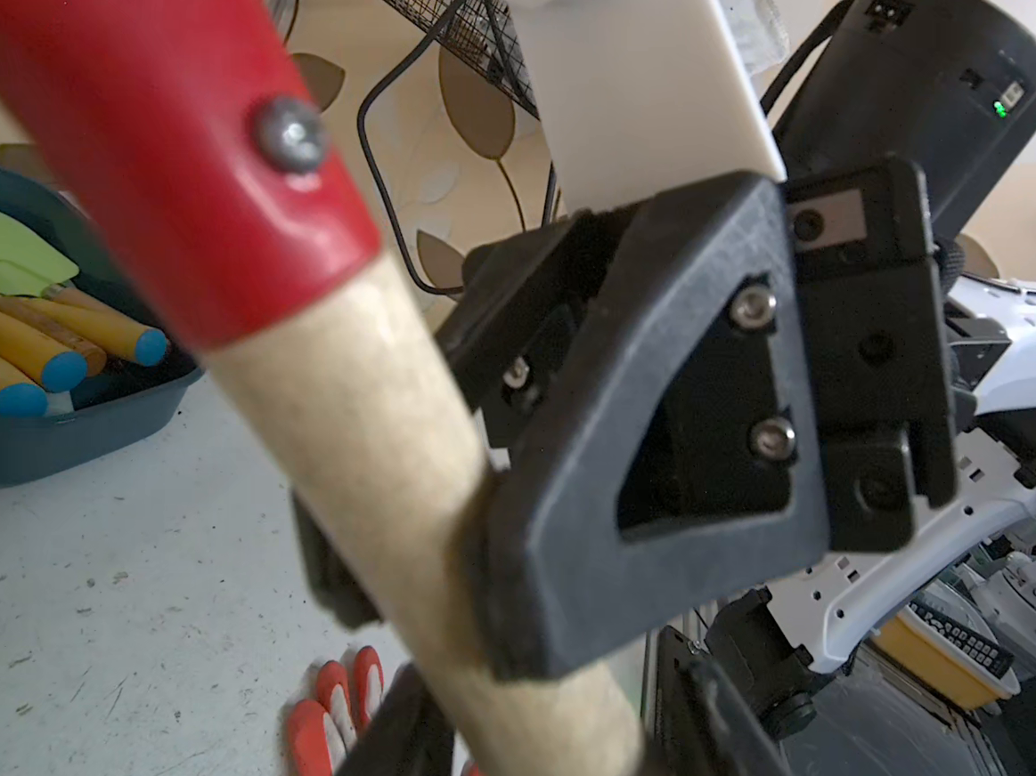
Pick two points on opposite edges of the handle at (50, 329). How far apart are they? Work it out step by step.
Actual size: about 8.7 cm
Edges: (3, 295), (103, 368)
Size in pixels = sqrt((103 - 3)^2 + (368 - 295)^2) = 124 px
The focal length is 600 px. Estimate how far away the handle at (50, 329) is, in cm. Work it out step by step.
Depth = focal length * actual size / size in pixels = 600 * 8.7 / 124 = 42.1 cm
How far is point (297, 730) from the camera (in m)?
0.337
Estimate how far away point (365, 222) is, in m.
0.060
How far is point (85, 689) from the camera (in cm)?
30.8
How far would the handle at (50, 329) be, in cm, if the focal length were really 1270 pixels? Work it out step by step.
Depth = focal length * actual size / size in pixels = 1270 * 8.7 / 124 = 89.1 cm
